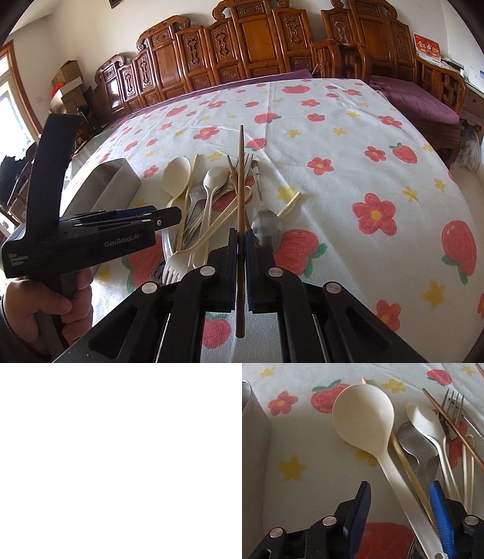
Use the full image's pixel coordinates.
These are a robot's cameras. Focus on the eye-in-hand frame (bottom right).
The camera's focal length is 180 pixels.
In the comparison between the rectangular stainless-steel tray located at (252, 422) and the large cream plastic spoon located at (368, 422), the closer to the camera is the rectangular stainless-steel tray.
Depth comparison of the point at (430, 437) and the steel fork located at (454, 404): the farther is the steel fork located at (454, 404).
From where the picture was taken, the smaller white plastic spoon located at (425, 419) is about 15.6 centimeters away.
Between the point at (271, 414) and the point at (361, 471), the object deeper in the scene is the point at (271, 414).
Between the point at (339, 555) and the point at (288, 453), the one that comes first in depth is the point at (339, 555).
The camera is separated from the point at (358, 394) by 16.2 centimeters.
